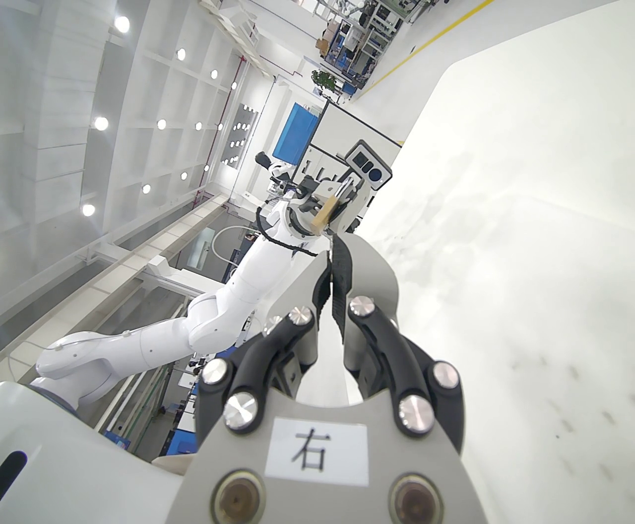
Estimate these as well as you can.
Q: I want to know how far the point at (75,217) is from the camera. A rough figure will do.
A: ~136 inches
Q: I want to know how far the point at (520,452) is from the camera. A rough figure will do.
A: ~6 inches
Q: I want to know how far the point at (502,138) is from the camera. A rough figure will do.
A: ~11 inches
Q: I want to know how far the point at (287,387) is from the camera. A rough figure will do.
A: ~3 inches
